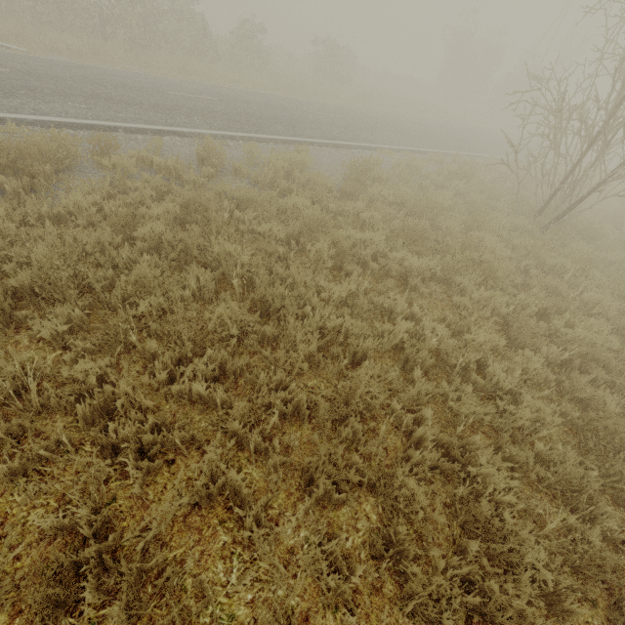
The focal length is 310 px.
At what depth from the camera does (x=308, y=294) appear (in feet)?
14.4

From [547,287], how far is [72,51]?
1916 cm

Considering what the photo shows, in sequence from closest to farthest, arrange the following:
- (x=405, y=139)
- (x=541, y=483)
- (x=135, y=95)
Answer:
(x=541, y=483)
(x=135, y=95)
(x=405, y=139)

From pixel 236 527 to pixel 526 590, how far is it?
2163 millimetres

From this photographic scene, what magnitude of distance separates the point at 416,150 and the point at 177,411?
14.1m

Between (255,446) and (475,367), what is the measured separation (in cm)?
294

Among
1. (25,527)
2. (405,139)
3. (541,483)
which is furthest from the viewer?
(405,139)

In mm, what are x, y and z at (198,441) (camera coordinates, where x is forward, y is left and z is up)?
(2895, 1054, -1199)

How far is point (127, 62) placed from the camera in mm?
14125

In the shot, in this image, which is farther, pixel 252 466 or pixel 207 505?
pixel 252 466

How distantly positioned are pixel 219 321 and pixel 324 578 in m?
2.60

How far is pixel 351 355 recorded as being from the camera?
3971 millimetres

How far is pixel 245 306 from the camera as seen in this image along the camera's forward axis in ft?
13.6

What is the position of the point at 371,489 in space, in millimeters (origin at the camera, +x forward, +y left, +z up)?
(2980, -563, -1690)

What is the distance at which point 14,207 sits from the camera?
4352mm

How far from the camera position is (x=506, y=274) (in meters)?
6.36

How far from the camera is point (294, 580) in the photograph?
237 centimetres

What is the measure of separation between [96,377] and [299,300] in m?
2.48

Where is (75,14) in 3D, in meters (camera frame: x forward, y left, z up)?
(15.66, 11.87, 14.95)

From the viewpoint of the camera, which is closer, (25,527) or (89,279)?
(25,527)

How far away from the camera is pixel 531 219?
332 inches

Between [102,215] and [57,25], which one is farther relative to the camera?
[57,25]

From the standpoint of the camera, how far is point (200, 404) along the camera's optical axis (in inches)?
125
